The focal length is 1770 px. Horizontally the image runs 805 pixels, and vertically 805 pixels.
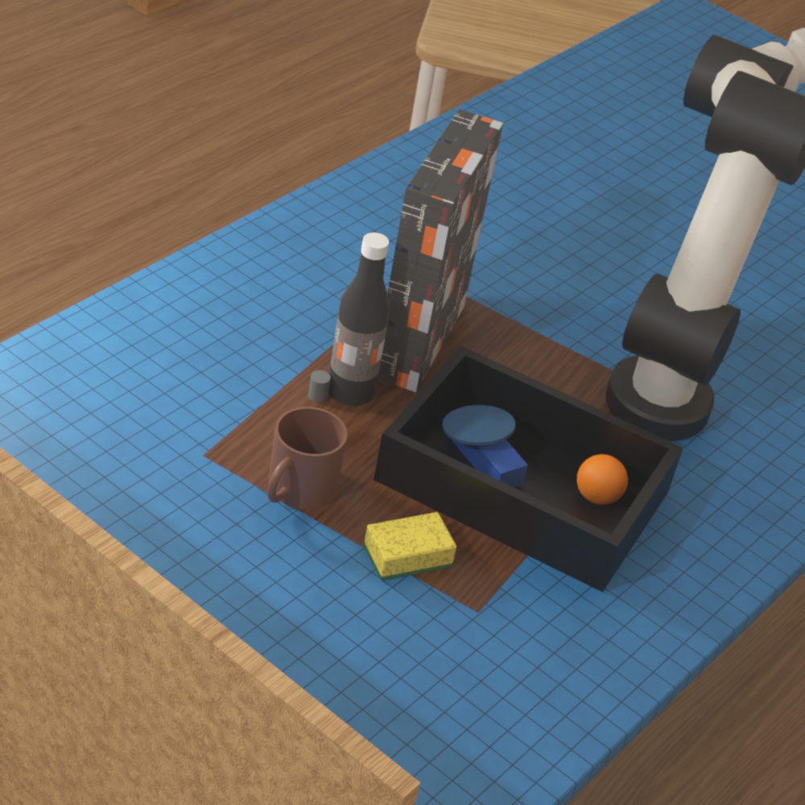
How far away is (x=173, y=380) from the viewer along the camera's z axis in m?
2.17

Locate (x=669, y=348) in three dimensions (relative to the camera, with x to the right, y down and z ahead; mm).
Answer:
(322, -66, 2141)

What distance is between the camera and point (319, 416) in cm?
204.6

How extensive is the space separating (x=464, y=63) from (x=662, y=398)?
1.21 m

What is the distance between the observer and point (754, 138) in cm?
206.4

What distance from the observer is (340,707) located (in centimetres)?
182.9

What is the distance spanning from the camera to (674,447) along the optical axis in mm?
2095

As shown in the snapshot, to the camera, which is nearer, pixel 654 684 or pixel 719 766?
pixel 654 684

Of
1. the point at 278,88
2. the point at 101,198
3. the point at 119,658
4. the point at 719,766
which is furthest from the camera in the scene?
the point at 278,88

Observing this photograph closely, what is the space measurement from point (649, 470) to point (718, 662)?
2.657 feet

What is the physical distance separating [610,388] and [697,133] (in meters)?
0.71

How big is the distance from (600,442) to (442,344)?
27.3 centimetres

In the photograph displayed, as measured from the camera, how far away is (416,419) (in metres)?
2.09

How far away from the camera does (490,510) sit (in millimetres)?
2022

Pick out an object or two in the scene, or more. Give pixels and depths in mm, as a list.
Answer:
- mug (307, 471): 1996 mm
- box (437, 246): 2072 mm

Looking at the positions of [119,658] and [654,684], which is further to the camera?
[654,684]

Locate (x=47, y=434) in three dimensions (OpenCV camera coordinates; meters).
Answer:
(-0.414, 0.037, 2.067)

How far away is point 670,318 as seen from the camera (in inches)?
84.04
